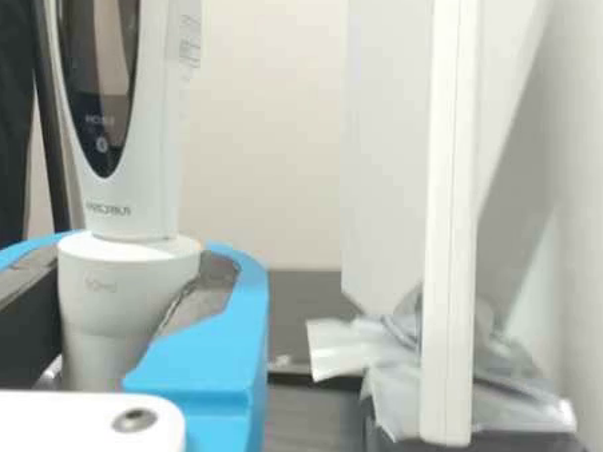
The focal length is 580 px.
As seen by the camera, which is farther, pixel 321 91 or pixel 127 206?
pixel 321 91

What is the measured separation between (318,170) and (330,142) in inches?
2.23

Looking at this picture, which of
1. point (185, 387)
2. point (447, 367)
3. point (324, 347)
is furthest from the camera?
point (324, 347)

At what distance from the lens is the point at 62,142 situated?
1.077m

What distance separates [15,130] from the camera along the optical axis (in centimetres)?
111.5

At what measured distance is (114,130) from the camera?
108 mm

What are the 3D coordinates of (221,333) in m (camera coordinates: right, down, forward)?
(-0.013, 0.017, 0.095)

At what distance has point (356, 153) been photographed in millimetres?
524

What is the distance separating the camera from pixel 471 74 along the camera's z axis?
23.7cm

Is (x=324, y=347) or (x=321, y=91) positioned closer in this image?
(x=324, y=347)

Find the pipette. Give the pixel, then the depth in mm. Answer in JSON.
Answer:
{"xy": [119, 189], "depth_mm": 112}

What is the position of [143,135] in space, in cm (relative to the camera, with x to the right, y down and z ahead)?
(-2.9, -1.7, 10.9)

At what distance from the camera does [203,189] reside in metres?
1.112

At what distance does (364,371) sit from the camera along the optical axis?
307 millimetres

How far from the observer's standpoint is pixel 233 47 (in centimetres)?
105.1

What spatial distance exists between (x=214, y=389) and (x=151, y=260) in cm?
3.8

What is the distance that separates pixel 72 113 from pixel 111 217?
0.067ft

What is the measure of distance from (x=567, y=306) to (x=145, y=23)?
0.273 meters
